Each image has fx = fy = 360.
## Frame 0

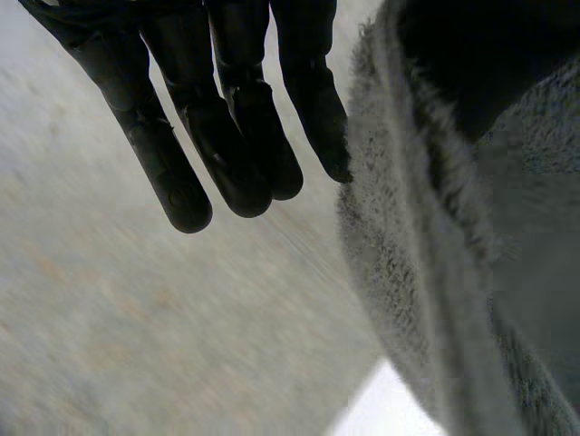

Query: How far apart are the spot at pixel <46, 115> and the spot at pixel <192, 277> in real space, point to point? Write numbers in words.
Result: Four hundred two millimetres
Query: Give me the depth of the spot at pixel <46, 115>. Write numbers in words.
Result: Six hundred fifty-two millimetres
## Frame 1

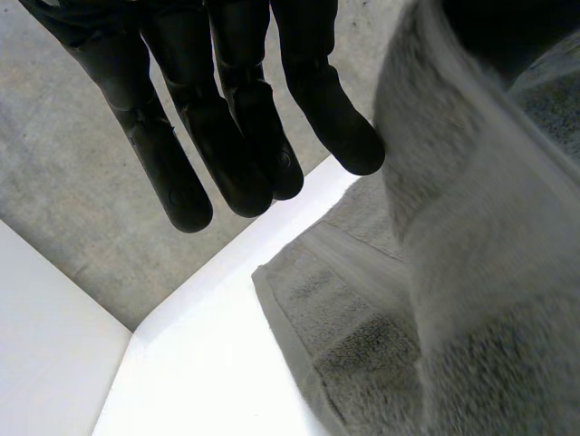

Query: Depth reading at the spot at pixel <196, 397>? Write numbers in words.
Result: Two hundred ninety-four millimetres
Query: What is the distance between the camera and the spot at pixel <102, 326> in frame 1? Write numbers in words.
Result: Five hundred seventy-three millimetres
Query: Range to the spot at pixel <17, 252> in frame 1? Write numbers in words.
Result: Five hundred thirty-seven millimetres
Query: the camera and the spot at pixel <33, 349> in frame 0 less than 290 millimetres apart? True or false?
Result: False
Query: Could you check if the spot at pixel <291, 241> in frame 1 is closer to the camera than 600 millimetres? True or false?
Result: True
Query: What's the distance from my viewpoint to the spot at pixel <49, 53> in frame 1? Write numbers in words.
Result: Five hundred thirty-six millimetres
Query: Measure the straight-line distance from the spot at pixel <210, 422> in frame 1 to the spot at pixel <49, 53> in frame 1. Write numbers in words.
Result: Five hundred seventy-eight millimetres
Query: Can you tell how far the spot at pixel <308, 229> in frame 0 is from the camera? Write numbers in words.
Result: Seven hundred thirty-five millimetres
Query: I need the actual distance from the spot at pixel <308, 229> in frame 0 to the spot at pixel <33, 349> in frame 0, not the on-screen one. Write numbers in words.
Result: Five hundred twenty-six millimetres
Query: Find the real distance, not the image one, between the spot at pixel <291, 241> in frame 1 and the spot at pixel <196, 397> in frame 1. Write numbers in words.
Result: Two hundred three millimetres
